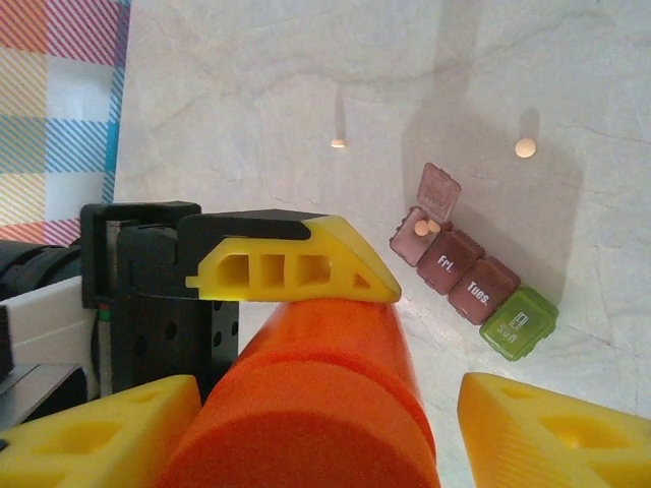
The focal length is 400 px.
Quick check: how far is the orange cap located at (315, 409) from the lid located at (439, 190)? (Unit: cm) 20.9
I'd like to know which is nearer the camera: the orange cap or the lid located at (439, 190). orange cap
Estimate the lid located at (439, 190)'s real width, not how big it looks in the image. (Unit: cm) 2.6
